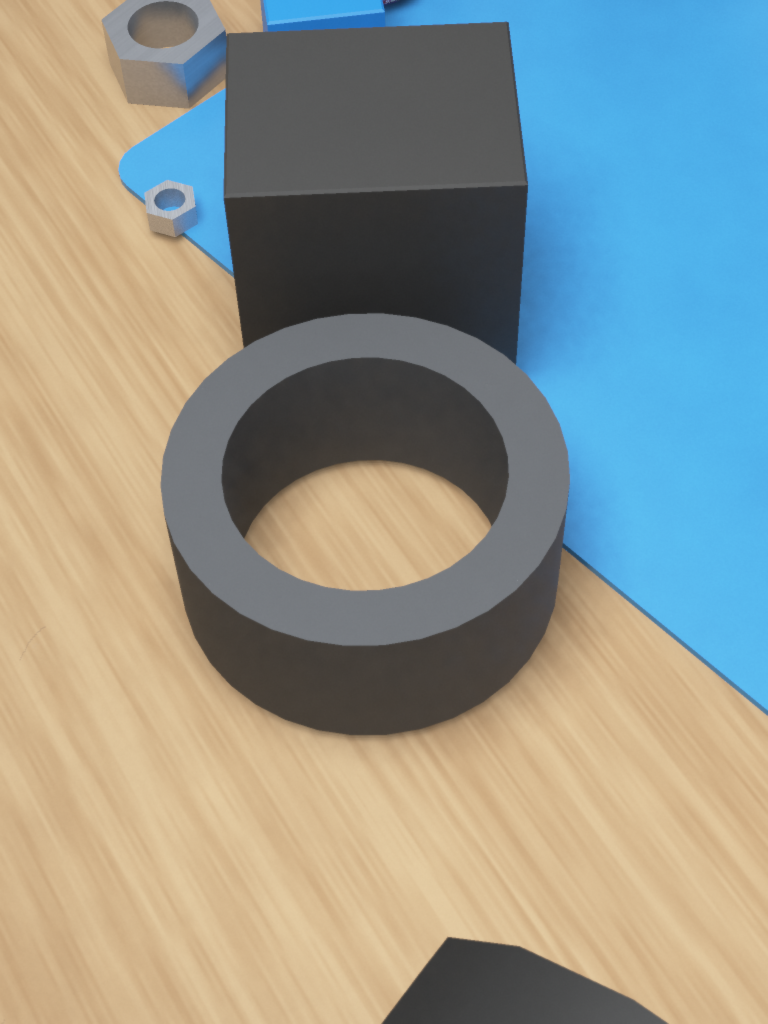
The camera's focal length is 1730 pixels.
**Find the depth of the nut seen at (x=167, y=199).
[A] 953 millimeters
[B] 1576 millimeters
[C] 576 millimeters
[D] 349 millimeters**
C

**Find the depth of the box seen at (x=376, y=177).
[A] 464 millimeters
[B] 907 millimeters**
A

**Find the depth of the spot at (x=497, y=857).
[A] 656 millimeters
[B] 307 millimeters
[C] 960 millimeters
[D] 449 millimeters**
D

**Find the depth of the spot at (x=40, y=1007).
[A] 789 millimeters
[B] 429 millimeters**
B

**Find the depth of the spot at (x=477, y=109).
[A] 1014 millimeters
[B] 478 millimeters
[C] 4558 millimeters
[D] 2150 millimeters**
B

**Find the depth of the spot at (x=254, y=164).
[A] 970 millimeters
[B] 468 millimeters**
B

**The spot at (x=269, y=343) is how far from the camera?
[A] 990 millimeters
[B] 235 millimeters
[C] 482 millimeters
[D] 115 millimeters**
C

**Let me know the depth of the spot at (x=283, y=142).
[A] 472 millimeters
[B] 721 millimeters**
A

